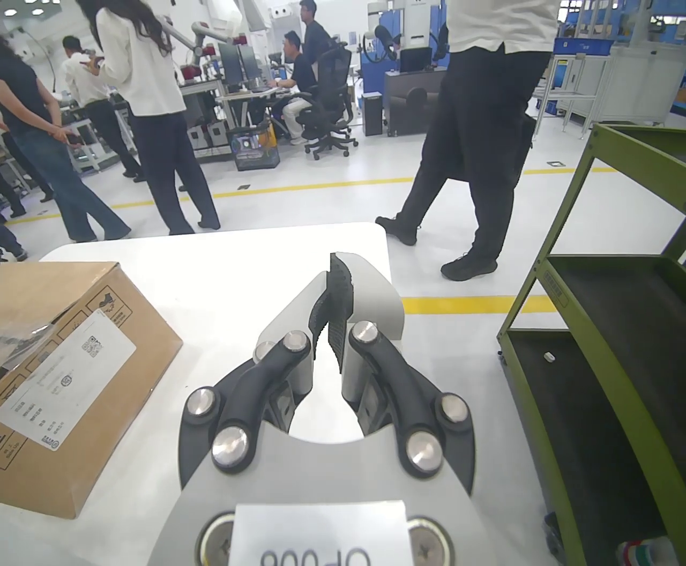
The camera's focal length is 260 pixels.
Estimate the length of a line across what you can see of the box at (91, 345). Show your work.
Actual size ≈ 26.5 cm
Opposite edges: (91, 262), (91, 490)
Size in the image = 490 − 262 = 228 px
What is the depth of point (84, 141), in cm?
371.3
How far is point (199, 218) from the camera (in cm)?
212.7
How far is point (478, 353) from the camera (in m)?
0.99
